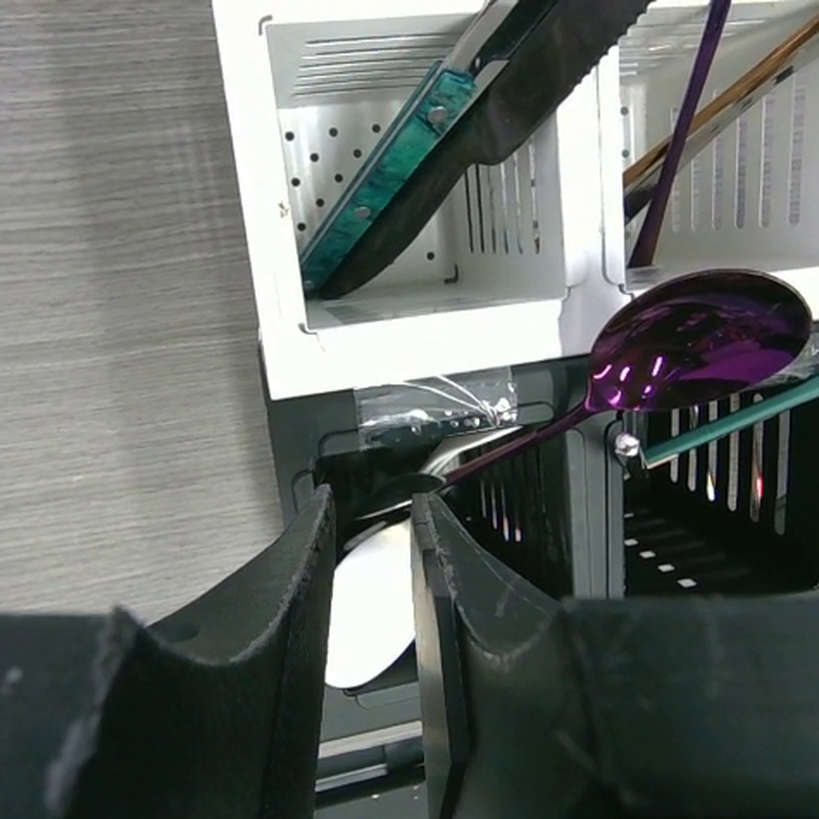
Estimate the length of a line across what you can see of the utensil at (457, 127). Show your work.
Real size ~ 3.0 cm
Endpoints: (417, 91), (497, 163)
Apparent size = sqrt((497 - 417)**2 + (163 - 91)**2) = 108 px
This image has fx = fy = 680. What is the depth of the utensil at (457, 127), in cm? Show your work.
Depth = focal length * real size / apparent size = 680 * 3.0 / 108 = 18.9 cm
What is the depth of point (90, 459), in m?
0.298
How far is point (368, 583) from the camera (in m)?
0.199
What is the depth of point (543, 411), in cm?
19.6
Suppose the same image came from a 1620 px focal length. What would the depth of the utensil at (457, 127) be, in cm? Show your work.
Depth = focal length * real size / apparent size = 1620 * 3.0 / 108 = 45.0 cm
